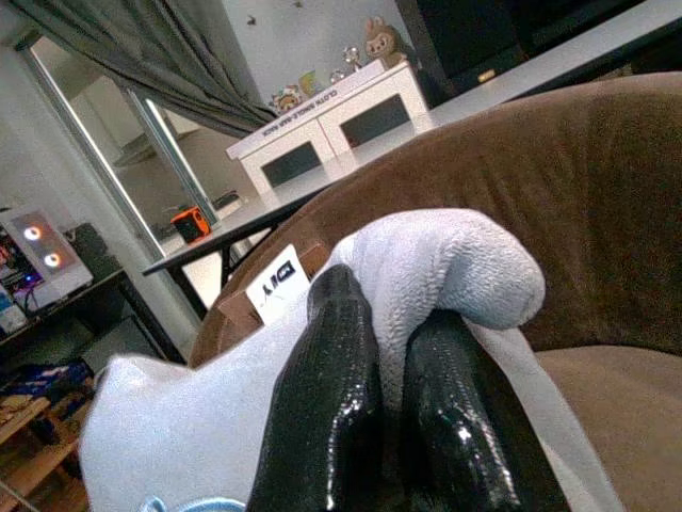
**Any idea how far point x=398, y=241 is from the white cabinet located at x=341, y=118? (Unit: inches)**
57.2 in

**In this picture, how far from the camera is the white cabinet located at x=341, y=118? (Unit: inches)**
57.4 in

**Need to know the nearer one: point x=656, y=461 or point x=429, y=228.**
point x=429, y=228

**What's the extra depth of point x=460, y=124 beyond point x=591, y=326? (Unit: inches)**
4.3 in

